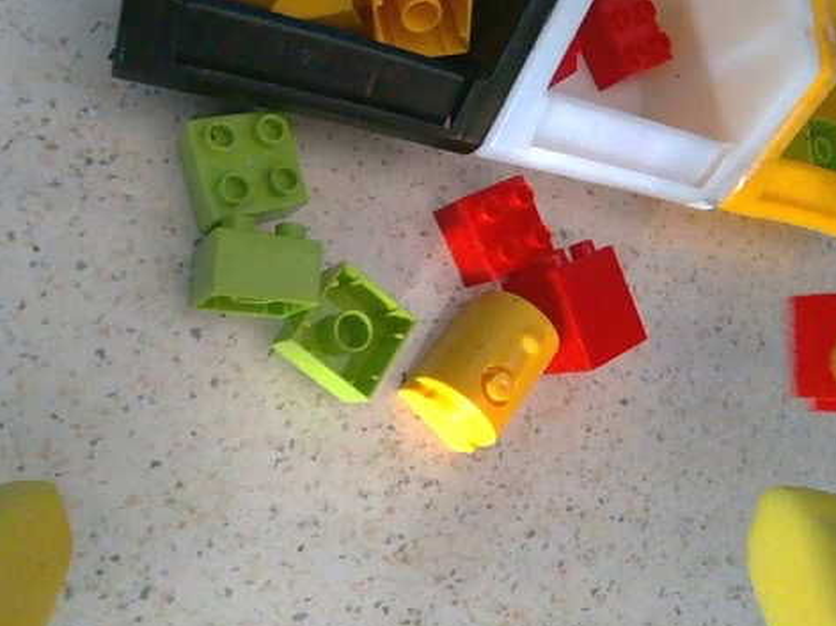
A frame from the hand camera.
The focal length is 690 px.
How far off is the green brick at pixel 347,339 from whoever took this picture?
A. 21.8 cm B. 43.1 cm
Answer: A
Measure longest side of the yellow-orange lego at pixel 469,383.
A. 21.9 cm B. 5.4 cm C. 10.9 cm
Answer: B
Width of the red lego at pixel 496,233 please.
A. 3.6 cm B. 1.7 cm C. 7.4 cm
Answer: A
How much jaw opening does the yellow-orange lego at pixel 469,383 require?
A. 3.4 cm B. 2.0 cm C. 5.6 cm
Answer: A
